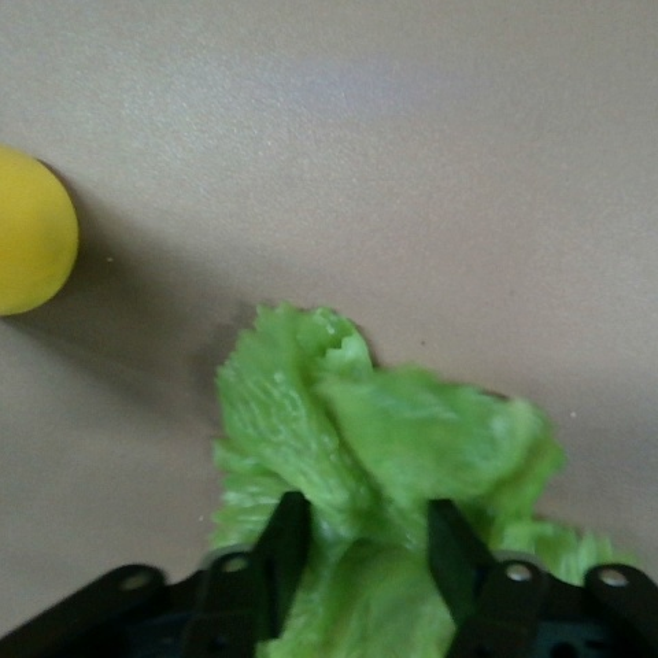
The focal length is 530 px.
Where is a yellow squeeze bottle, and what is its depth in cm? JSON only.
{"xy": [15, 247], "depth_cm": 13.0}
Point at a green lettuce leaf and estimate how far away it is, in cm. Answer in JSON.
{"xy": [379, 439], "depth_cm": 14.3}
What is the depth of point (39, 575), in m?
0.164
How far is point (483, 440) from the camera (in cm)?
14.3
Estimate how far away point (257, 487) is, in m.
0.151
